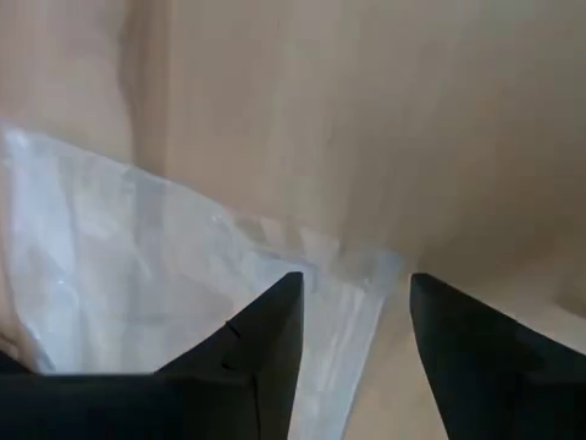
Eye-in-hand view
At what distance from the camera does point 111,370 appear?
(A) 8 in
(B) 3 in
(C) 5 in
(D) 2 in
(A) 8 in
Can you measure point 84,342 to point 537,345?
(A) 5 in
(B) 8 in
(B) 8 in
Depth estimate for point 363,253, please.
(A) 9 in
(B) 4 in
(B) 4 in
Find the depth of point 84,342.
(A) 15 in
(B) 8 in
(C) 4 in
(D) 2 in
(B) 8 in
Estimate the distance between the camera and point 509,251.
(A) 4 in
(B) 14 in
(C) 7 in
(A) 4 in
Point 416,414: less than 3 in from camera?
(A) Yes
(B) No
(B) No
